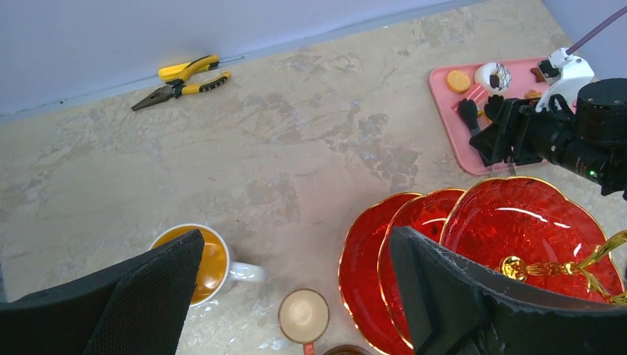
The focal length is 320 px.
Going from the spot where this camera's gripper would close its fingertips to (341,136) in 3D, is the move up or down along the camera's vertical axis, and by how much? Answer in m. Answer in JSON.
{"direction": "up", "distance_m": 0.100}

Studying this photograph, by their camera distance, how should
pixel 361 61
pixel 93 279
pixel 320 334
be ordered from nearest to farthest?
pixel 93 279 < pixel 320 334 < pixel 361 61

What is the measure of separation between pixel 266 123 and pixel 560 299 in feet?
1.623

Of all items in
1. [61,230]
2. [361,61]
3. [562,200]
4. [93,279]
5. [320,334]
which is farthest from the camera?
[361,61]

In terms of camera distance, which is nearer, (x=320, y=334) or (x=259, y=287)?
(x=320, y=334)

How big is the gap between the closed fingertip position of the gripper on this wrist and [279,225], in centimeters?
33.7

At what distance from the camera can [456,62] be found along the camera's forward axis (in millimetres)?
631

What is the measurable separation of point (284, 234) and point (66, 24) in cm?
40.3

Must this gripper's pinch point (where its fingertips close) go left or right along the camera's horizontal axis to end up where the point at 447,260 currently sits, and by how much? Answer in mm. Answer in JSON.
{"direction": "right", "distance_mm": 48}

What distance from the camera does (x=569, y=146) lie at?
0.399 metres

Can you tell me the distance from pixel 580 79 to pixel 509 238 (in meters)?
0.278

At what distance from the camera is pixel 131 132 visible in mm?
489

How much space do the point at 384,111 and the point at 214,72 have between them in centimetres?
30.5

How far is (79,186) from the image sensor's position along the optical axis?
45.3 centimetres

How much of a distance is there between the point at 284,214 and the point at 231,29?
0.319m

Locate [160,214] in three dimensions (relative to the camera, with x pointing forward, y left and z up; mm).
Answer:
(458, 229, -48)

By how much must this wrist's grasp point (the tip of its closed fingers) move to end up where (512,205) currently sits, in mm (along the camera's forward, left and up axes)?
(129, -178, 3)

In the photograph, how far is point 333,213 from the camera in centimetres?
49.7

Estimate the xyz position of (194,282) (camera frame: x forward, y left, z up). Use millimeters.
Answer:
(136, 53, -44)

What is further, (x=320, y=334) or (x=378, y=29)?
(x=378, y=29)

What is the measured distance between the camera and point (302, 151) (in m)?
0.522

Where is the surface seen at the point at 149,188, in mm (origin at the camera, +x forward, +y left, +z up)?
(467, 249, -11)

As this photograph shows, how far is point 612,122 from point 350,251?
337mm

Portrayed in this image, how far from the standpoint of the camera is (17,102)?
0.475m

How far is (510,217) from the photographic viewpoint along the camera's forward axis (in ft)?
0.913

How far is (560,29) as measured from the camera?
2.328 ft

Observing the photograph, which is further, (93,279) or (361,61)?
(361,61)
